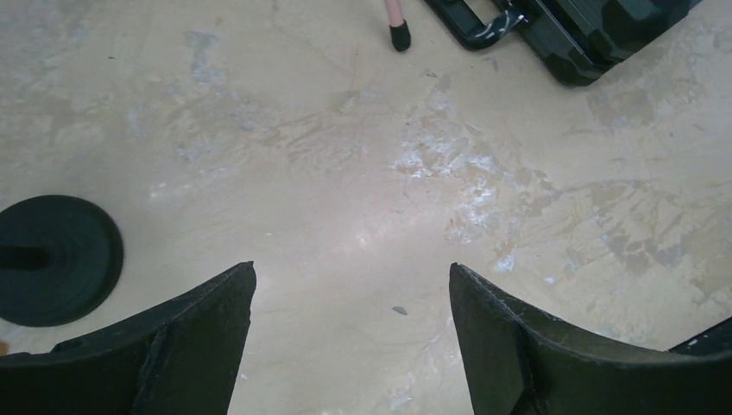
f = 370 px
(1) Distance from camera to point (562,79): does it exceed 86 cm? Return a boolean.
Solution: False
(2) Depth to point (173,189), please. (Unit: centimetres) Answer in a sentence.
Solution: Measured from the camera, point (173,189) is 33.6 cm away.
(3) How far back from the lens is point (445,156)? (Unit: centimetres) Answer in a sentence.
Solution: In this image, the depth of point (445,156) is roughly 36.8 cm.
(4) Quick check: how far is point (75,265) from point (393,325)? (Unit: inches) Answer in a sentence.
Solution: From point (75,265) to point (393,325) it is 10.7 in.
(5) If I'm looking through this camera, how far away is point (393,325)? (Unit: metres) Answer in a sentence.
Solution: Point (393,325) appears at a camera distance of 0.337 m.
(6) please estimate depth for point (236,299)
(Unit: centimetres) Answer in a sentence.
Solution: Seen from the camera, point (236,299) lies at a depth of 12.5 cm.
